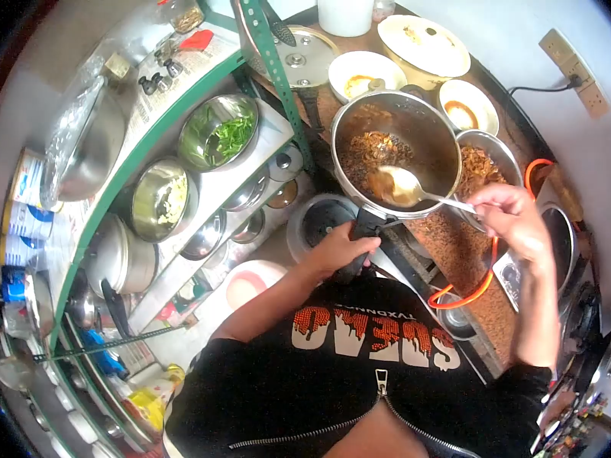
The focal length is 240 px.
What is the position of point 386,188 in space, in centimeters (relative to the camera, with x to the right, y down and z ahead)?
(9.1, -4.5, 25.2)

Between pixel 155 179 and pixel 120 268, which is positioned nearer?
pixel 120 268

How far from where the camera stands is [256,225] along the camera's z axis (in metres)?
1.123

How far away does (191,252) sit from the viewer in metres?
0.889

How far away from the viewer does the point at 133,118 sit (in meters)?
0.309

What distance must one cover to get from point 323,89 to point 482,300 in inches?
28.54

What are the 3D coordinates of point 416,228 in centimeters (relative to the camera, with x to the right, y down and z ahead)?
(26.5, -0.1, 52.0)

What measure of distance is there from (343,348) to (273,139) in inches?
24.48

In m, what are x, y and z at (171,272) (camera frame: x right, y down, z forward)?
(-0.590, 0.187, 0.907)

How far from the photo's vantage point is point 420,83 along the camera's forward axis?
1.540 ft

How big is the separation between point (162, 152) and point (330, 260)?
71.0cm

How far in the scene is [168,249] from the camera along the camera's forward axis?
69.5cm

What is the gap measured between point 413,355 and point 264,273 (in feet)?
2.494

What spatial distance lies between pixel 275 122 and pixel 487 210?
0.643 meters

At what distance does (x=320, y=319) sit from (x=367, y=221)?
0.195m

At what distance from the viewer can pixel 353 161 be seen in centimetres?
54.2

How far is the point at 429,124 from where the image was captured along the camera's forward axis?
50.5 centimetres

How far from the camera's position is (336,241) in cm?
36.9

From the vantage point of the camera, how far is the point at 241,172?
69.3 centimetres
